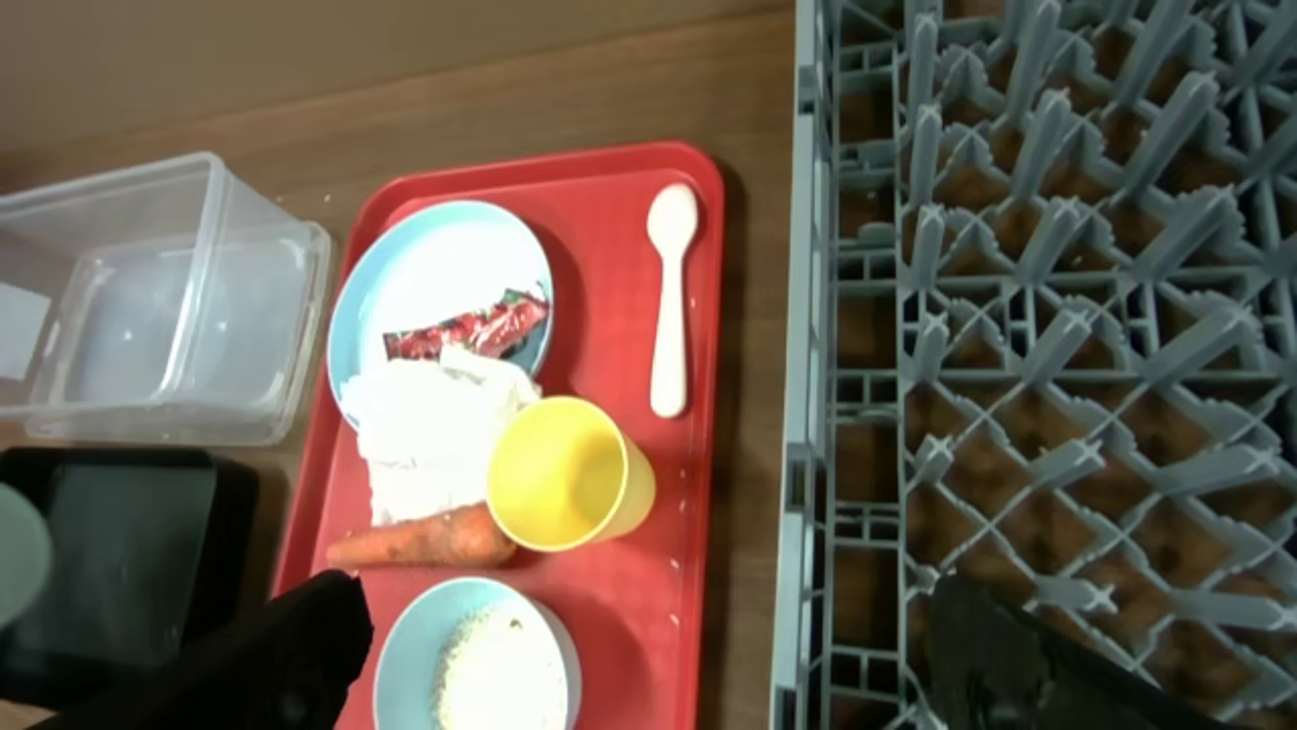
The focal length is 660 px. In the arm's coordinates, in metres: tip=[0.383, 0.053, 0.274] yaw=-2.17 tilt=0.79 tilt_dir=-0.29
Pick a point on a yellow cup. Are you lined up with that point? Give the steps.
Yellow cup: pixel (570, 485)
Spot straight below the gripper: (780, 585)
Offset right in the image ≈ -0.129 m
Offset up in the image ≈ 0.055 m
Image right, in the arm's axes = (cos(yaw), sin(yaw)) = (cos(-2.17), sin(-2.17)) = (-0.564, -0.826)
Image up, in the arm's axes = (-sin(yaw), cos(yaw)) = (0.826, -0.564)
Move = offset right × image right + offset up × image up = -0.129 × (-0.564, -0.826) + 0.055 × (0.826, -0.564) = (0.118, 0.076) m
New position = tip + move = (0.383, 0.053) + (0.118, 0.076) = (0.501, 0.129) m
Distance to move = √(0.118² + 0.076²) = 0.140 m
Lined up (within 0.02 m)? 0.140 ≥ 0.02, so no
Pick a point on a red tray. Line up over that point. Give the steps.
Red tray: pixel (619, 587)
Spot straight below the gripper: (780, 585)
Offset right in the image ≈ -0.103 m
Offset up in the image ≈ -0.003 m
Image right, in the arm's axes = (cos(yaw), sin(yaw)) = (cos(-2.17), sin(-2.17)) = (-0.564, -0.826)
Image up, in the arm's axes = (-sin(yaw), cos(yaw)) = (0.826, -0.564)
Move = offset right × image right + offset up × image up = -0.103 × (-0.564, -0.826) + (-0.003) × (0.826, -0.564) = (0.056, 0.087) m
New position = tip + move = (0.383, 0.053) + (0.056, 0.087) = (0.439, 0.140) m
Distance to move = √(0.056² + 0.087²) = 0.103 m
Already lined up (within 0.02 m)? 0.103 ≥ 0.02, so no
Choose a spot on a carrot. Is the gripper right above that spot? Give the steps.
Carrot: pixel (456, 538)
Spot straight below the gripper: (780, 585)
Offset right in the image ≈ -0.192 m
Offset up in the image ≈ 0.024 m
Image right, in the arm's axes = (cos(yaw), sin(yaw)) = (cos(-2.17), sin(-2.17)) = (-0.564, -0.826)
Image up, in the arm's axes = (-sin(yaw), cos(yaw)) = (0.826, -0.564)
Move = offset right × image right + offset up × image up = -0.192 × (-0.564, -0.826) + 0.024 × (0.826, -0.564) = (0.128, 0.145) m
New position = tip + move = (0.383, 0.053) + (0.128, 0.145) = (0.511, 0.198) m
Distance to move = √(0.128² + 0.145²) = 0.193 m
Lined up (within 0.02 m)? 0.193 ≥ 0.02, so no
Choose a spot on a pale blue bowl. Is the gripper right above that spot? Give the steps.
Pale blue bowl: pixel (430, 619)
Spot straight below the gripper: (780, 585)
Offset right in the image ≈ -0.211 m
Offset up in the image ≈ -0.022 m
Image right, in the arm's axes = (cos(yaw), sin(yaw)) = (cos(-2.17), sin(-2.17)) = (-0.564, -0.826)
Image up, in the arm's axes = (-sin(yaw), cos(yaw)) = (0.826, -0.564)
Move = offset right × image right + offset up × image up = -0.211 × (-0.564, -0.826) + (-0.022) × (0.826, -0.564) = (0.101, 0.187) m
New position = tip + move = (0.383, 0.053) + (0.101, 0.187) = (0.484, 0.240) m
Distance to move = √(0.101² + 0.187²) = 0.213 m
Lined up (within 0.02 m)? 0.213 ≥ 0.02, so no
